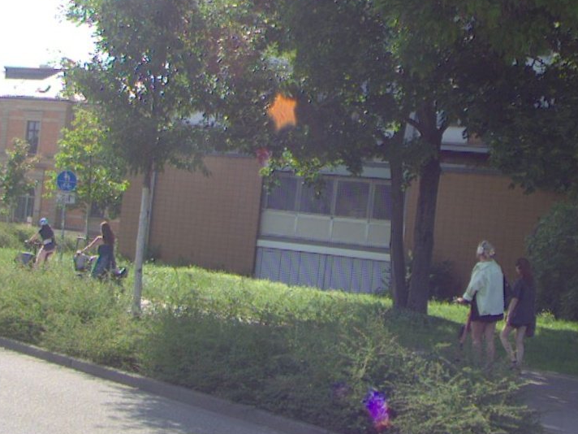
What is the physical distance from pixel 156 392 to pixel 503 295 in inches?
183

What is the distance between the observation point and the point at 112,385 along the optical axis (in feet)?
29.3

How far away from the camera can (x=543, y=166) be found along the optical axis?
484 inches

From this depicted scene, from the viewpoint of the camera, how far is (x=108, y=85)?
9.96 meters

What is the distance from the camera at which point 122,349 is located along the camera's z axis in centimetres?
948

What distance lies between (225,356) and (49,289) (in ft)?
14.6

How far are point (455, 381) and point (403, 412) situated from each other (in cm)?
86

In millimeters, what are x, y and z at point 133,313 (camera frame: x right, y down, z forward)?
(-2056, 1234, 10587)

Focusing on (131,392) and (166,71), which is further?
(166,71)

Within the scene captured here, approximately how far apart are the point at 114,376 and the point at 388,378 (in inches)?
137

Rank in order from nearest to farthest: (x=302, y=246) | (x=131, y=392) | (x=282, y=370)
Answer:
(x=282, y=370)
(x=131, y=392)
(x=302, y=246)

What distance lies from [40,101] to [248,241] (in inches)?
1479

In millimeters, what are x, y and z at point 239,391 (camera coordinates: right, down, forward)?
(-509, 1745, 8259)

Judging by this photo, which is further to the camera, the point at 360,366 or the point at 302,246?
the point at 302,246

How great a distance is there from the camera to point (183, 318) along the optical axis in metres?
10.3

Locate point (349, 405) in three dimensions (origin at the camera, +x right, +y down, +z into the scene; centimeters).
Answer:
(55, 163, 711)

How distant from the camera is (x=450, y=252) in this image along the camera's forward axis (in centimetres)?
2805

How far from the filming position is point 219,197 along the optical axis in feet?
104

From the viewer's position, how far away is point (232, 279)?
25518 millimetres

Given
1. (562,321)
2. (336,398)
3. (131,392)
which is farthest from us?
(562,321)

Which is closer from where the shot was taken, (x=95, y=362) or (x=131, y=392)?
(x=131, y=392)

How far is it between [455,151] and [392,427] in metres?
35.0

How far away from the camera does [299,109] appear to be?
16657mm
